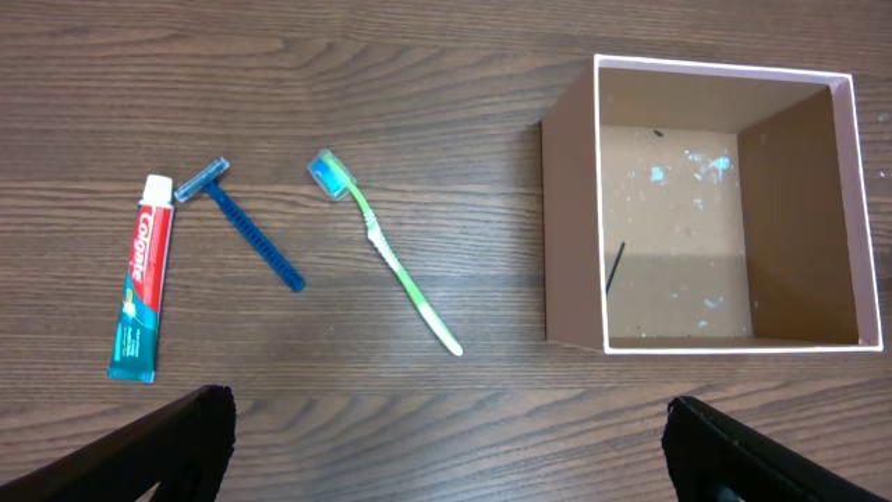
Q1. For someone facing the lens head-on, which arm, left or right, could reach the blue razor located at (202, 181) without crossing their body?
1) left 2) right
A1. 2

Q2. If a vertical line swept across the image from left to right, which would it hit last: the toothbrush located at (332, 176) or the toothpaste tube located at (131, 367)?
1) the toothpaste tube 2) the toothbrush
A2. 2

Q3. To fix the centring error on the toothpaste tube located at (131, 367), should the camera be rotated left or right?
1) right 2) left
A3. 2

